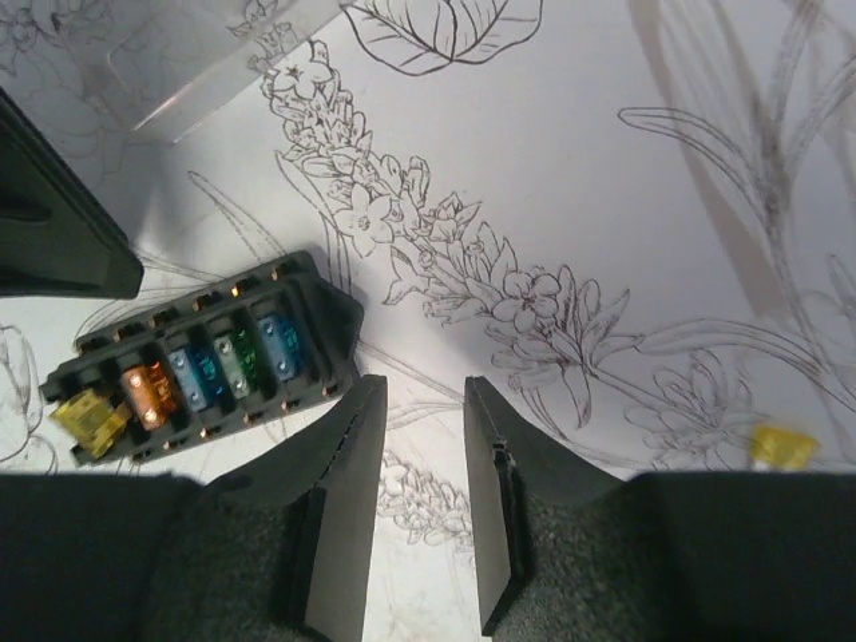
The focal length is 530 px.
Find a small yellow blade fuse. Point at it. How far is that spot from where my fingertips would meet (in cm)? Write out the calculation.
Where the fingertips would meet: pixel (412, 387), depth ≈ 14.9 cm
Small yellow blade fuse: pixel (87, 415), depth ≈ 16.0 cm
Ahead = object depth - fingertip depth = 16.0 - 14.9 = 1.1 cm
Right of the fingertips ≈ -10.0 cm
Down from the fingertips ≈ 1.0 cm
Distance = √(ahead² + right² + down²) = √(1.1² + (-10.0)² + 1.0²) = 10.1 cm
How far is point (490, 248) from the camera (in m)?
0.178
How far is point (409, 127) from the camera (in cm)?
17.3
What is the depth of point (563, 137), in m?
0.169
